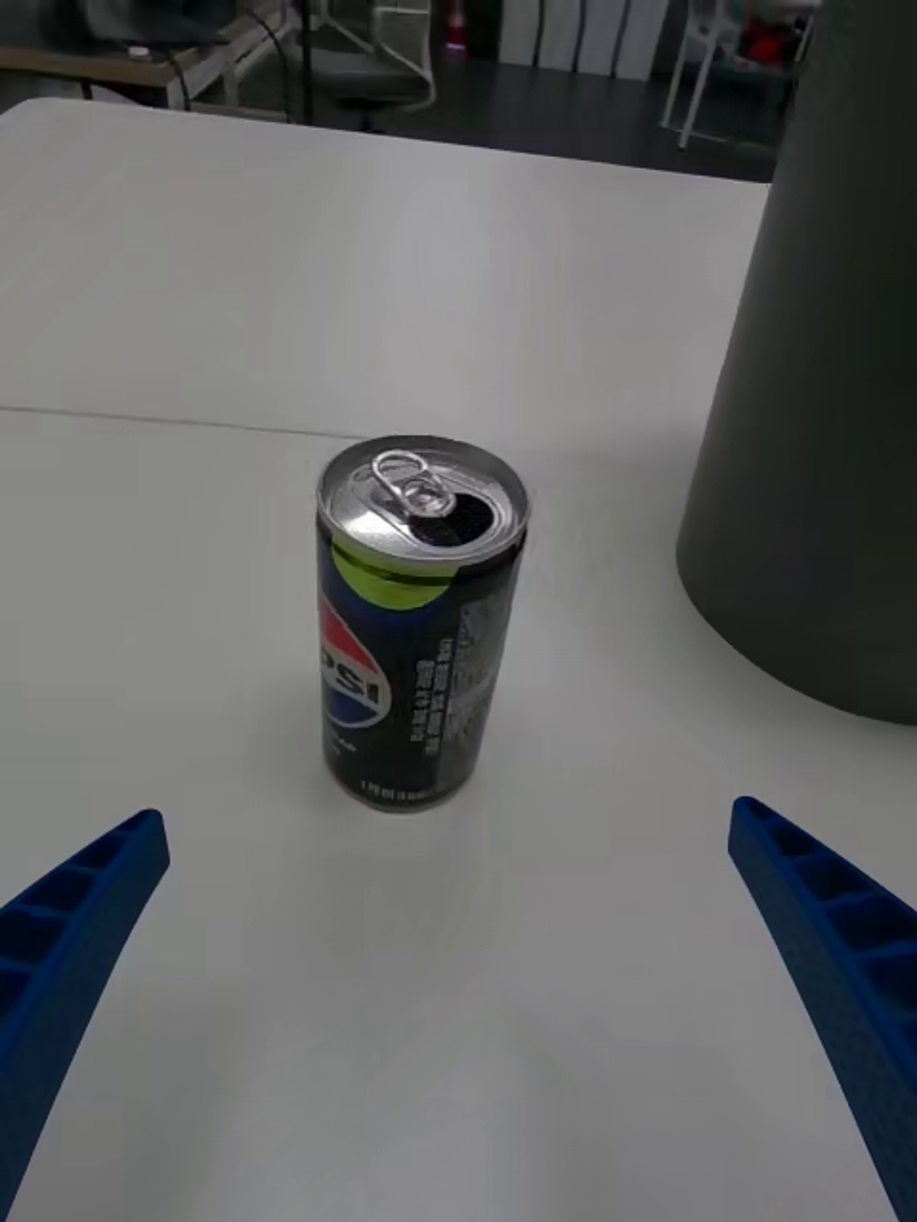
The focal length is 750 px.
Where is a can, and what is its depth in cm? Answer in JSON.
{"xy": [419, 569], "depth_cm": 16.7}
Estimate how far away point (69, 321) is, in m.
0.446
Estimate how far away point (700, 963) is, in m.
0.212
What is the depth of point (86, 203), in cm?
58.7
